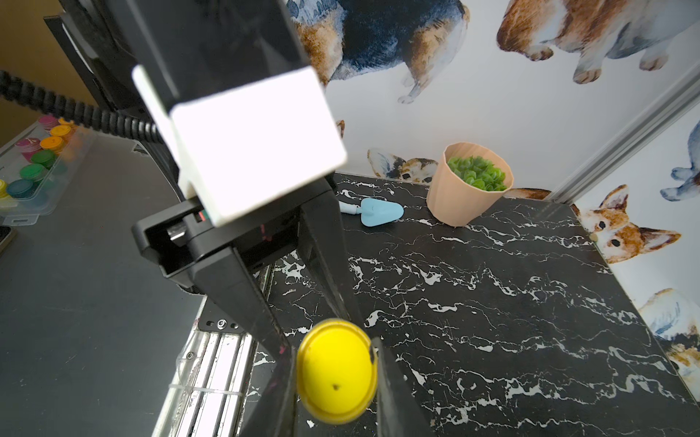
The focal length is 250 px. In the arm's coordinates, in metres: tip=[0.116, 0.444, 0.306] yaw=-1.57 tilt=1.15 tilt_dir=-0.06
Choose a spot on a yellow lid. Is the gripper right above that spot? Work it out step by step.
Yellow lid: at (336, 369)
Where the gripper would land: (341, 361)
Error right in the picture ≈ -0.003 m
Error up in the picture ≈ -0.004 m
Picture right, in the arm's axes = (cos(yaw), sin(yaw)) = (cos(-1.57), sin(-1.57)) = (0.001, -1.000)
Picture up, in the arm's axes = (-sin(yaw), cos(yaw)) = (1.000, 0.001)
Move = error right × picture right + error up × picture up = -0.003 × (0.001, -1.000) + (-0.004) × (1.000, 0.001) = (-0.004, 0.003) m
Target = tip + move = (0.116, 0.444) + (-0.004, 0.003) = (0.112, 0.447) m
Length of the move = √((-0.004)² + 0.003²) = 0.005 m
Lined up (within 0.02 m)? 0.005 < 0.02, so yes
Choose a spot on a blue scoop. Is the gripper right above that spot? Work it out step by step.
Blue scoop: at (380, 211)
Where the gripper would land: (341, 361)
Error right in the picture ≈ 0.117 m
Error up in the picture ≈ 0.315 m
Picture right, in the arm's axes = (cos(yaw), sin(yaw)) = (cos(-1.57), sin(-1.57)) = (0.001, -1.000)
Picture up, in the arm's axes = (-sin(yaw), cos(yaw)) = (1.000, 0.001)
Move = error right × picture right + error up × picture up = 0.117 × (0.001, -1.000) + 0.315 × (1.000, 0.001) = (0.315, -0.117) m
Target = tip + move = (0.116, 0.444) + (0.315, -0.117) = (0.431, 0.327) m
Length of the move = √(0.315² + (-0.117)²) = 0.336 m
Lined up (within 0.02 m)? 0.336 ≥ 0.02, so no
